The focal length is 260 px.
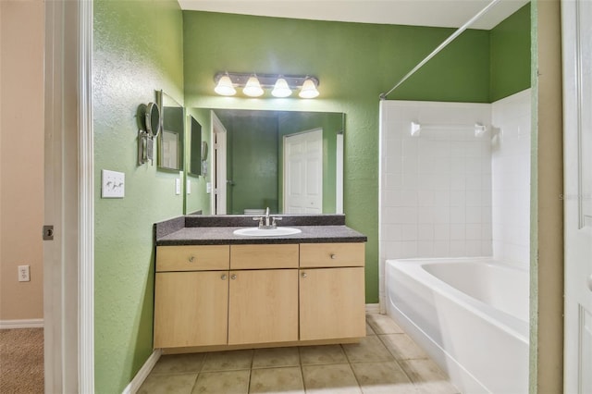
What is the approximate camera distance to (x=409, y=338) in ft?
6.07

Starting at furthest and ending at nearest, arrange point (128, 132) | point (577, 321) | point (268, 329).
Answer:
point (268, 329)
point (128, 132)
point (577, 321)

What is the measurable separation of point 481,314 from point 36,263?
2.98 m

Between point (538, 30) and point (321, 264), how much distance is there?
1.37 meters

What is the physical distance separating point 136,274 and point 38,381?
0.84m

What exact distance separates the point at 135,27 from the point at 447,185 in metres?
2.50

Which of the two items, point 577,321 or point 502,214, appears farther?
point 502,214

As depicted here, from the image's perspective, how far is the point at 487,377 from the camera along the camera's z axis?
1.21 m

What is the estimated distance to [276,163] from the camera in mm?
2107

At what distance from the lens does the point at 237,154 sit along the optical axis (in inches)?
82.1

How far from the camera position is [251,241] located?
157cm

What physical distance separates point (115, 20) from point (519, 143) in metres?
2.78

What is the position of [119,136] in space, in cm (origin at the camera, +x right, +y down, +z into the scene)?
(-82, -28, 119)

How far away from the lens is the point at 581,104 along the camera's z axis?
62cm

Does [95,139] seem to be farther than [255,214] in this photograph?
No

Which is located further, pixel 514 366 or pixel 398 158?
pixel 398 158

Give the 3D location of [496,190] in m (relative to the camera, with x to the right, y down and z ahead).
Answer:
(1.77, -0.06, 2.26)

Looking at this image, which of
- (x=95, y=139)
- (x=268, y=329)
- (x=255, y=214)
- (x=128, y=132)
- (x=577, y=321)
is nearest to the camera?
(x=577, y=321)

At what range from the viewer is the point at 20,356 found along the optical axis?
1.61m

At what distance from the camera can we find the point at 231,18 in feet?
6.83

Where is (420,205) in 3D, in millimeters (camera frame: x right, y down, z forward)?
(1100, 78, 2264)

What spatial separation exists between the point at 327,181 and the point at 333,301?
96 cm

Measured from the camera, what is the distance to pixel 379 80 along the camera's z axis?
2.23 metres
